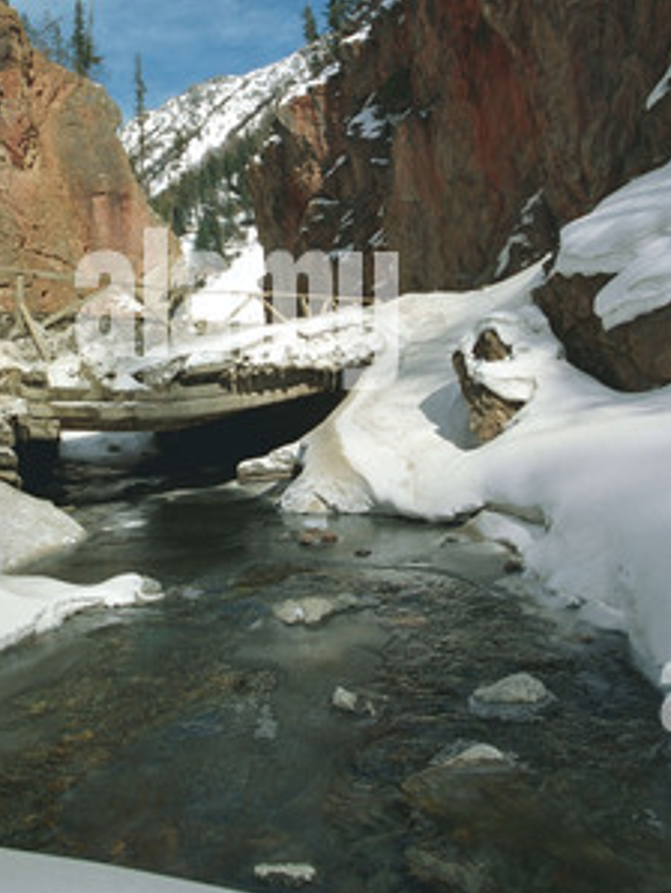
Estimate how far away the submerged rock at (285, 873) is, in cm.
283.8
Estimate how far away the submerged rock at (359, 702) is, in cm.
445.5
